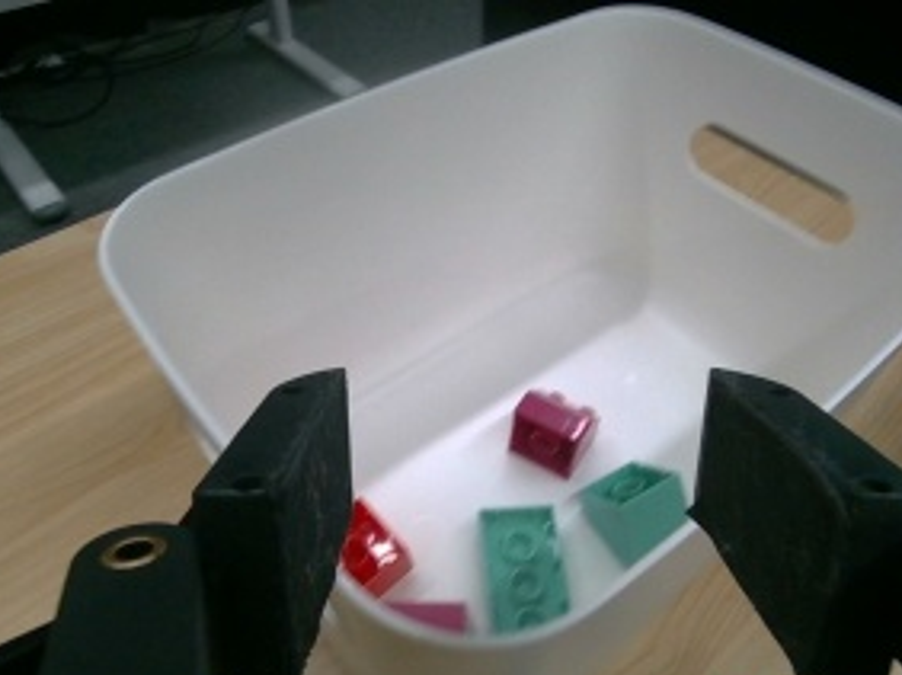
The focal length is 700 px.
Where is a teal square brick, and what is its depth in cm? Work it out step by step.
Location: (634, 500)
Endpoints: (598, 534), (673, 474)
Size in pixels = sqrt((673 - 598)**2 + (534 - 474)**2) = 96 px
Real size ~ 4.1 cm
Distance = focal length * real size / size in pixels = 700 * 4.1 / 96 = 29.9 cm
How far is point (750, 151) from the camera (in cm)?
50.2
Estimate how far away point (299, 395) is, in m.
0.093
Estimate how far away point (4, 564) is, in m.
0.288
